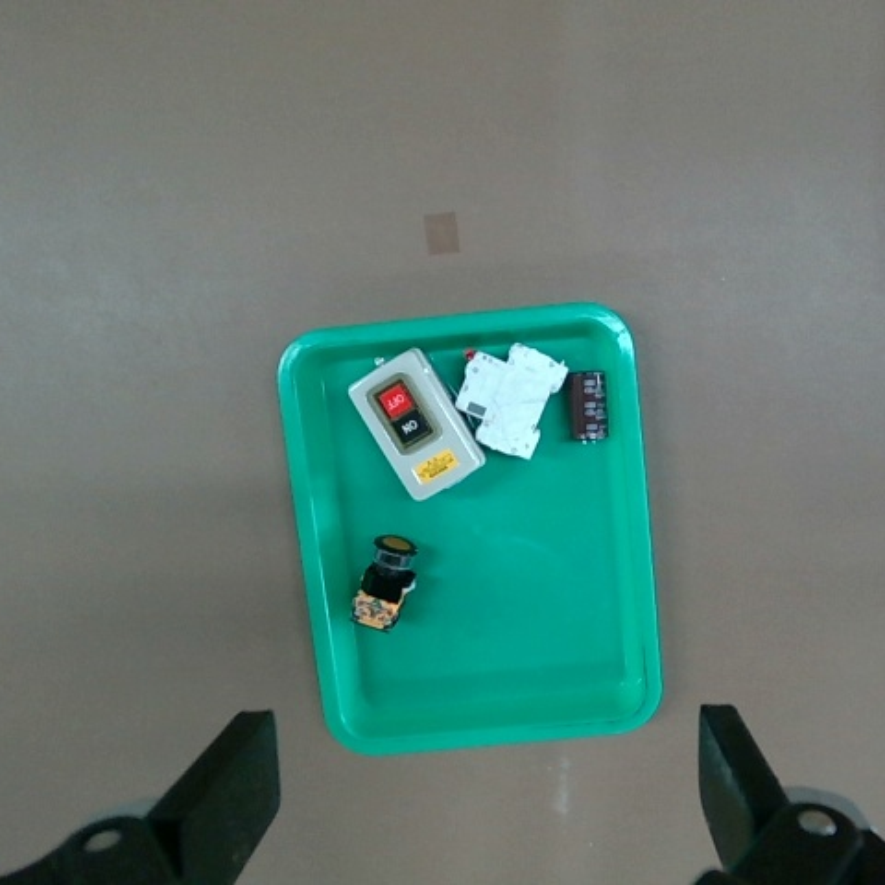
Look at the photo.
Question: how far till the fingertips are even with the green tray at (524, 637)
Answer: 398 millimeters

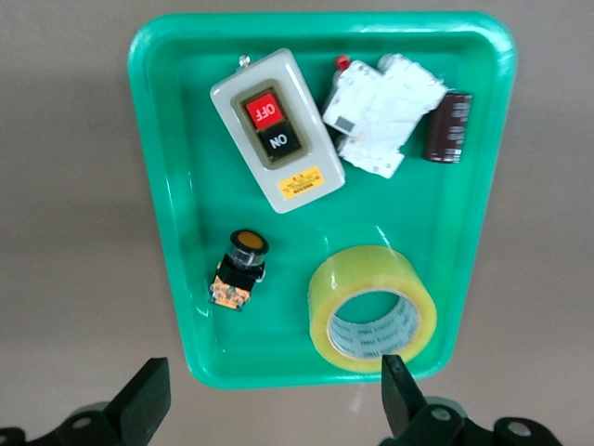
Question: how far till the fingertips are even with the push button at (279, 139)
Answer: 80 millimeters

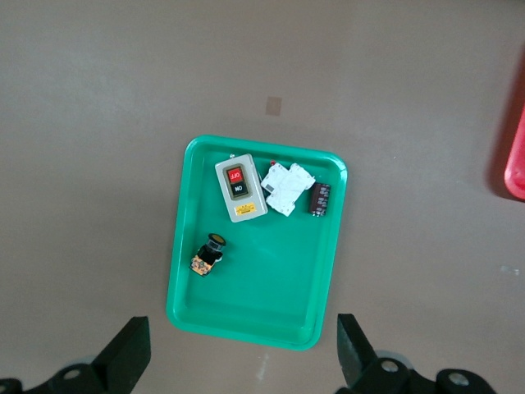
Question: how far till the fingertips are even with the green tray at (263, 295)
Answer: 376 millimeters

